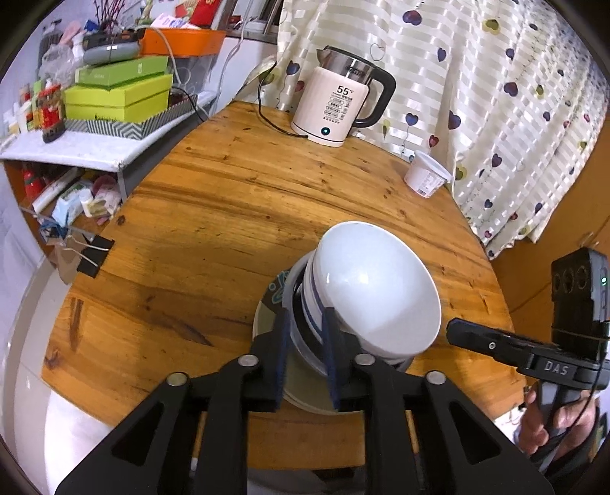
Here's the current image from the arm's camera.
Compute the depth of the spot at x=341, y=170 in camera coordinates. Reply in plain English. Measured from the camera, the spot at x=341, y=170 is 18.0 in away.
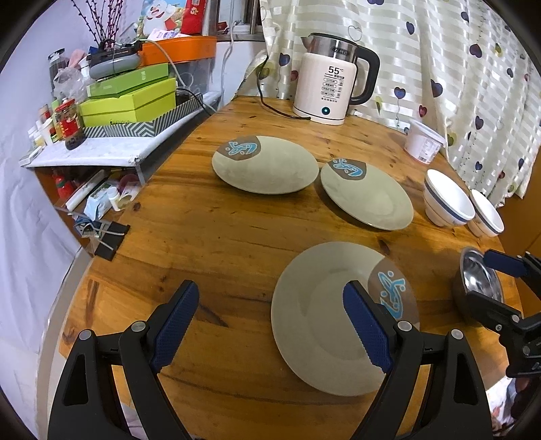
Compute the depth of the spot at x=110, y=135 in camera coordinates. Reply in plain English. Measured from the camera, the spot at x=110, y=135 is 14.3 in away.
